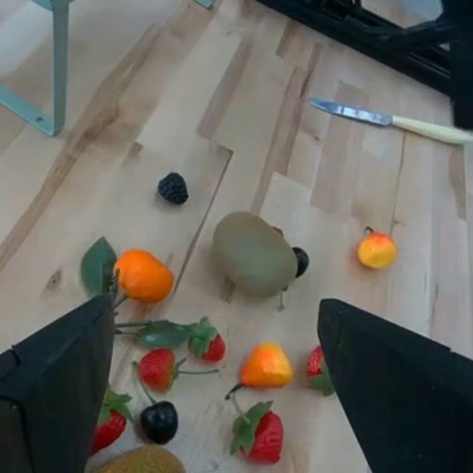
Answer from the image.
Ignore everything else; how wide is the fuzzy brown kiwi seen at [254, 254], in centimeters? Approx. 7.4 cm.
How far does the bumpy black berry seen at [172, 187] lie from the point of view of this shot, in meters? Approx. 0.356 m.
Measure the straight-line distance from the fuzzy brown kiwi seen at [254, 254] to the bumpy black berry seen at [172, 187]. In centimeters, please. Approx. 9.2 cm.
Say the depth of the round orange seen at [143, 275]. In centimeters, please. Approx. 28.5 cm.
